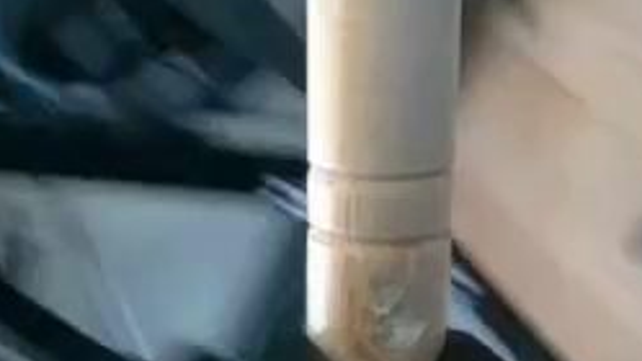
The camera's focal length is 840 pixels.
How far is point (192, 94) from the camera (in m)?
0.560
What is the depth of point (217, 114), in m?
0.582
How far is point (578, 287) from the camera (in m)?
0.537
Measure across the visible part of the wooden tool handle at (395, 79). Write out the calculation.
True span ≈ 1.6 cm
Opposite edges: (310, 79), (457, 79)
Apparent span = 457 - 310 = 147 px
